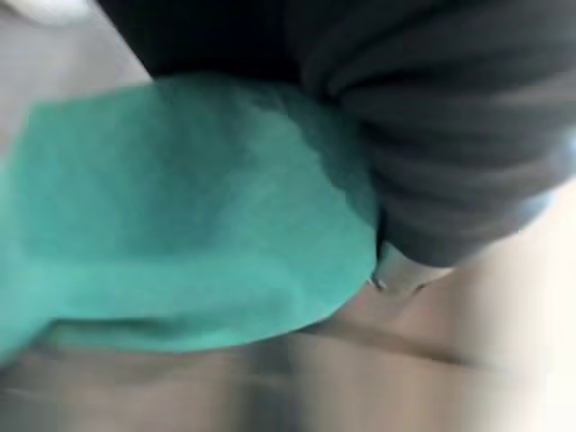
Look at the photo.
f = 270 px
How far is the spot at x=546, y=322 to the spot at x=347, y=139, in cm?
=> 19.7
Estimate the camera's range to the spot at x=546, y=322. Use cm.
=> 17.1
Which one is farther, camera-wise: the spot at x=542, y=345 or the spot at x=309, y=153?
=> spot at x=542, y=345
